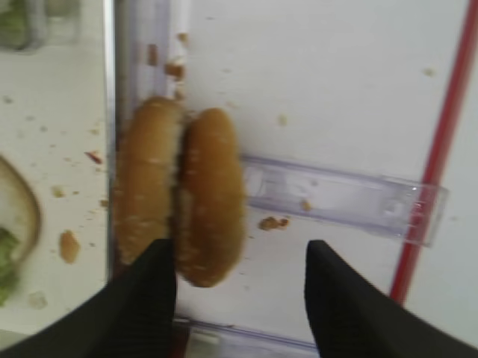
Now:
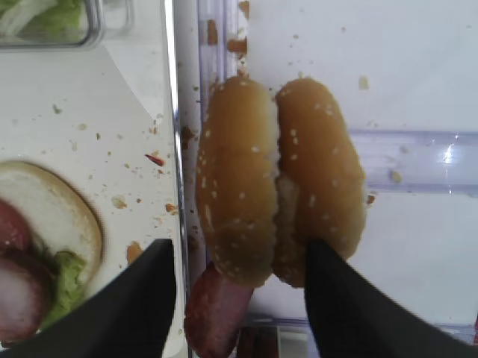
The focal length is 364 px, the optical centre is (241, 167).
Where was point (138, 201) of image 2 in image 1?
[75, 193]
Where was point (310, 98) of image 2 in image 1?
[213, 126]
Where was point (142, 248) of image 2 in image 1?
[74, 237]
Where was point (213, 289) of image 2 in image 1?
hidden
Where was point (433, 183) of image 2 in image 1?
[336, 216]
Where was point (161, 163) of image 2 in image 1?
[99, 162]
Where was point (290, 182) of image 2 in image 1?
[188, 193]
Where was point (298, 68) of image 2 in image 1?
[227, 98]
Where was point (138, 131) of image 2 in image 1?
[82, 130]
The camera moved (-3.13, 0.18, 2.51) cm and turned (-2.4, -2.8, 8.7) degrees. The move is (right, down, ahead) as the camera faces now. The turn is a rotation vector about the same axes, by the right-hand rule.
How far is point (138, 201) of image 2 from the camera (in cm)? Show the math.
In image 1: (75, 193)
Lens distortion: small
Without the rotation = (75, 193) rotated by (2.4, 2.8, -8.7) degrees = (101, 200)
Disparity in x = 101 − 138 = -37 px
Pixels from centre = 101 − 241 = -140 px
Depth = (focal length × move right − pixels from centre × move ahead) / disparity = (364 × (-3.13) − (-140) × 2.51) / (-37) = (-1139.32 − (-351.4)) / (-37) = -787.92 / (-37) = 21.3 cm
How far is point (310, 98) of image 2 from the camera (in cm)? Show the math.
In image 1: (213, 126)
Lens distortion: small
Without the rotation = (213, 126) rotated by (2.4, 2.8, -8.7) degrees = (224, 114)
Disparity in x = 224 − 310 = -86 px
Pixels from centre = 224 − 241 = -17 px
Depth = (focal length × move right − pixels from centre × move ahead) / disparity = (364 × (-3.13) − (-17) × 2.51) / (-86) = (-1139.32 − (-42.67)) / (-86) = -1096.65 / (-86) = 12.8 cm
